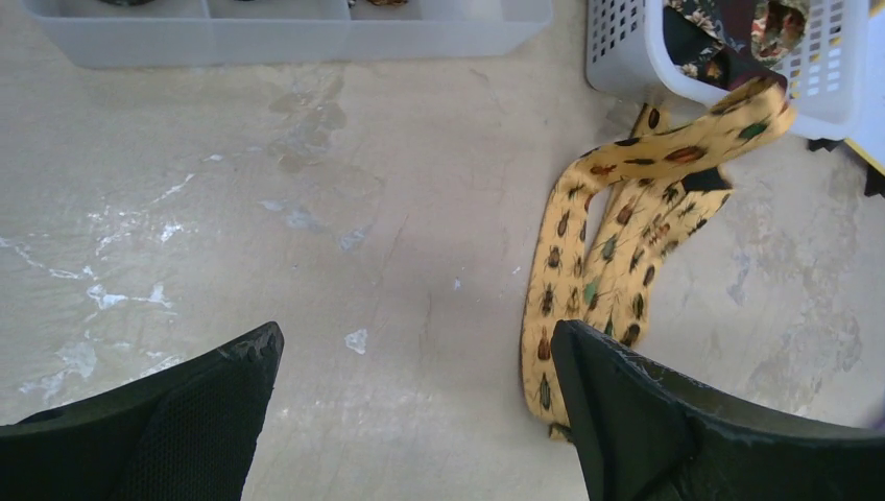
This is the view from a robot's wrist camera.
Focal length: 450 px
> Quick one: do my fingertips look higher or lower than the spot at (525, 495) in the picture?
higher
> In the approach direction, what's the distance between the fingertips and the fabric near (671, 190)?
0.229 m
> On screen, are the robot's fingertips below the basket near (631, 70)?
yes
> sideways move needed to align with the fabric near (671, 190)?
right by 0.206 m
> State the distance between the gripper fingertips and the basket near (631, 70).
0.280 m
